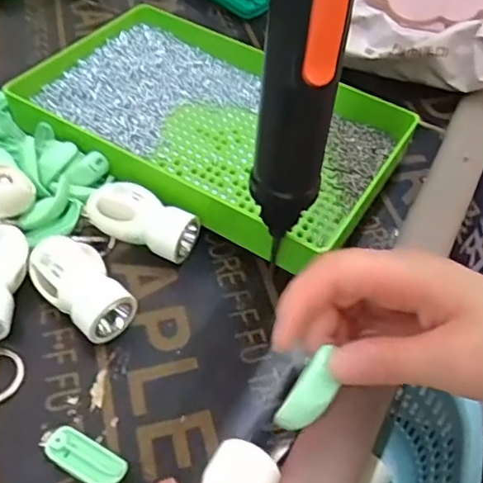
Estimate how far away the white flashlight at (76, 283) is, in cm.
31.3
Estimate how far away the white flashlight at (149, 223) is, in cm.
34.5
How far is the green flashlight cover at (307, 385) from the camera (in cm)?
24.9
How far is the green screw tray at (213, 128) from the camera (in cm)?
41.0
